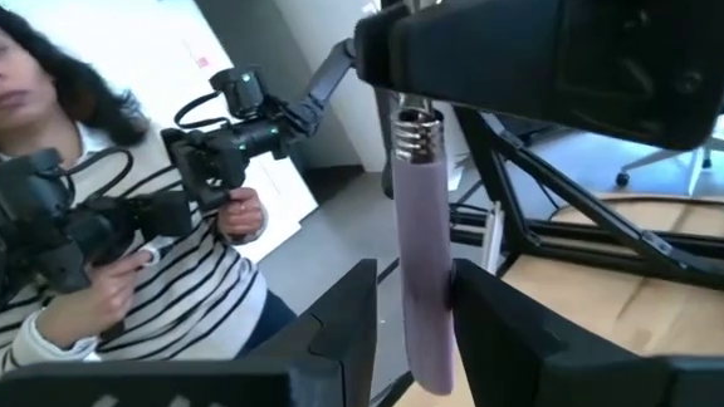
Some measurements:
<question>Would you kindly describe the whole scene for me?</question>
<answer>A slim utensil-like object with a lilac handle and a metal collar is held upright near the black gripper fingers, with another dark robot part above it. On the left, a person in a white sweater with dark stripes is holding black robotic devices. Behind them are a grey floor, a black metal frame and a light wooden surface.</answer>
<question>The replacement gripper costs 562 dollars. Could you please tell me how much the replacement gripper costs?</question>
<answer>The replacement gripper costs 562 dollars.</answer>
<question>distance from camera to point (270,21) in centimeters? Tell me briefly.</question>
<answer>I'd say 303 centimeters.</answer>
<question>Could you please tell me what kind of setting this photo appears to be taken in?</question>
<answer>An indoor lab or office-like room</answer>
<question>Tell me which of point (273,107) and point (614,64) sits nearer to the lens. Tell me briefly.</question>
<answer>I'd say point (614,64).</answer>
